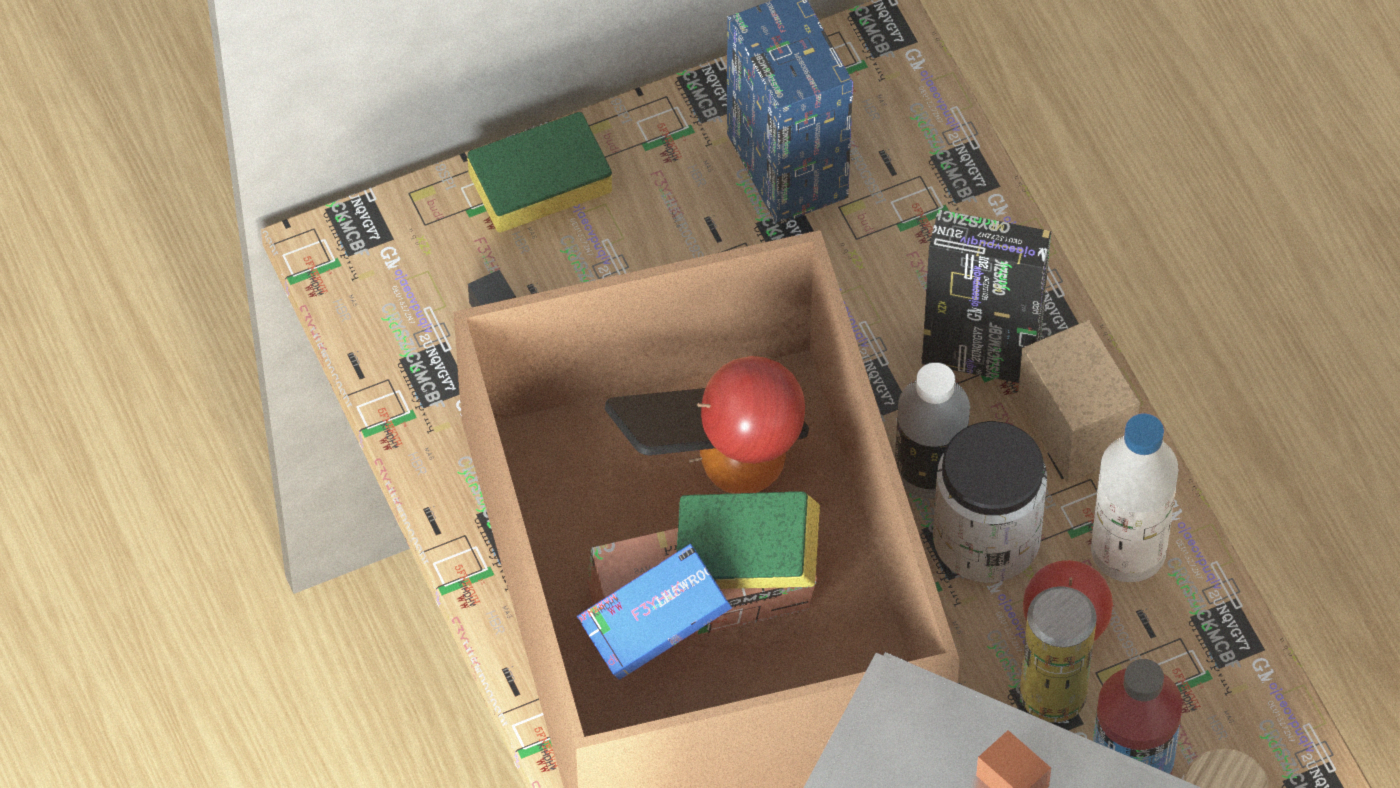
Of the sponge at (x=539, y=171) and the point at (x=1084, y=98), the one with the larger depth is the point at (x=1084, y=98).
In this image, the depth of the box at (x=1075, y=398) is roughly 4.44 meters.
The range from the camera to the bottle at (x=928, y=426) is 4.40 meters.
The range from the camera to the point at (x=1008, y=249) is 4.40 meters.
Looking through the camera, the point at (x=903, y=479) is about 4.48 meters away.
